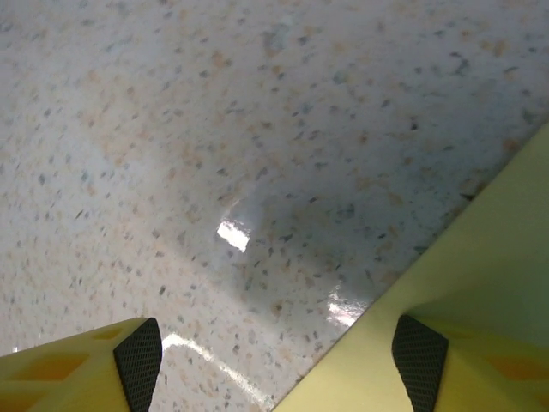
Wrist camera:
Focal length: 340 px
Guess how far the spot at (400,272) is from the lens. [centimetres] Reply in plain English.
Along the camera's viewing axis, the spot at (400,272) is 8.9 centimetres out.
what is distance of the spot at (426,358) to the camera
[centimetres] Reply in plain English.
Seen from the camera, the spot at (426,358) lies at a depth of 7.7 centimetres.
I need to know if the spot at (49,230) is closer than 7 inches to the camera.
yes
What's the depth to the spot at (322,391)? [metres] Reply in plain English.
Measured from the camera, the spot at (322,391) is 0.107 metres away.
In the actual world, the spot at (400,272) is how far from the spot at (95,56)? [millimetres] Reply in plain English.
The spot at (95,56) lies at a distance from the spot at (400,272) of about 122 millimetres.
